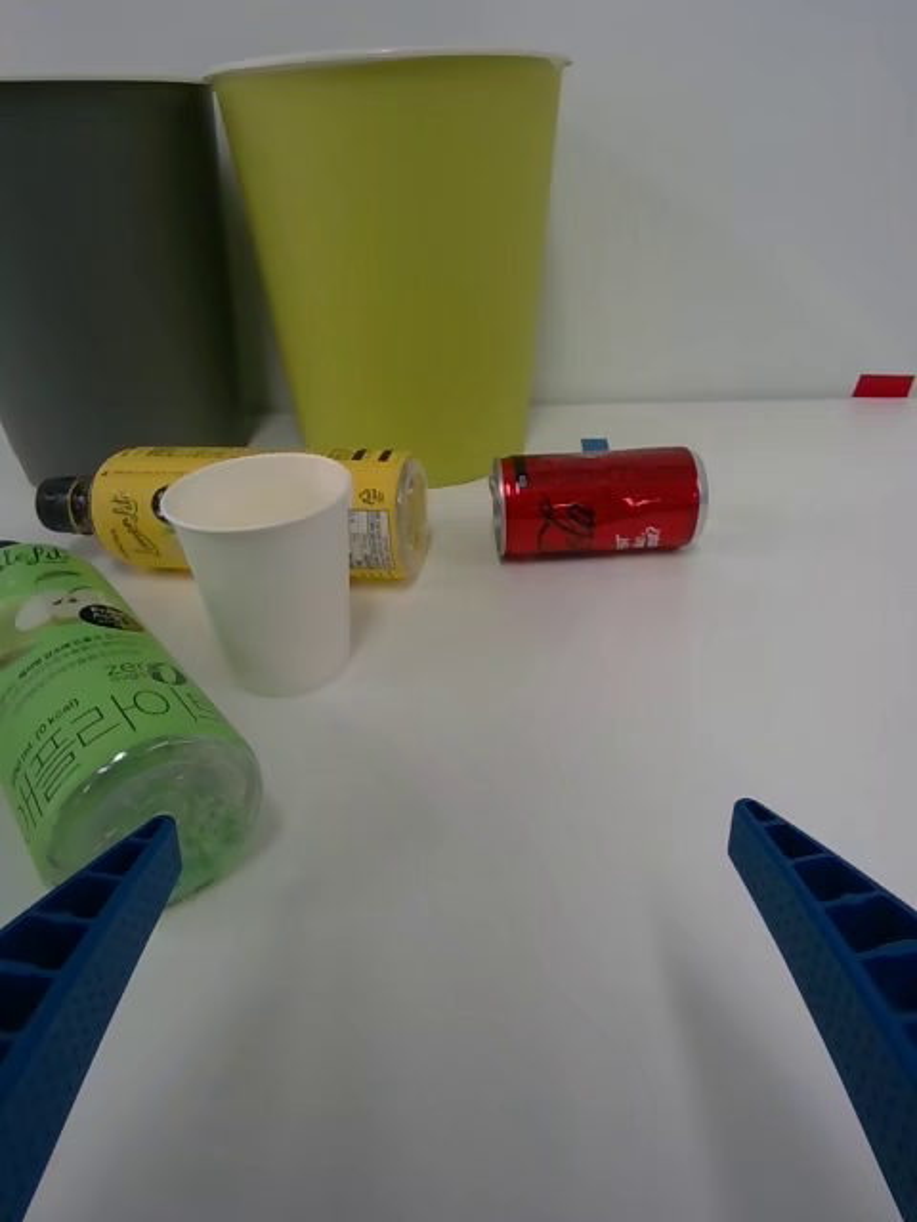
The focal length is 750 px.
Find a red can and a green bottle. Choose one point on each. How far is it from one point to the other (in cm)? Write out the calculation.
Red can: at (598, 503), depth ≈ 37.2 cm
Green bottle: at (100, 722), depth ≈ 20.1 cm
Difference in the image plane ≈ 18.7 cm
Depth difference = 37.2 − 20.1 = 17.1 cm
Total distance = √(difference in the image plane² + depth difference²) = √(18.7² + 17.1²) = 25.3 cm
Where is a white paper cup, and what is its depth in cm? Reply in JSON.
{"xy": [268, 569], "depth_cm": 26.7}
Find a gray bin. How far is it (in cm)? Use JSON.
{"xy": [104, 289], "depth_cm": 42.8}
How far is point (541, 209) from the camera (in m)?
0.44
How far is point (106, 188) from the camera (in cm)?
40.0
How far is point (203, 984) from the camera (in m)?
0.20
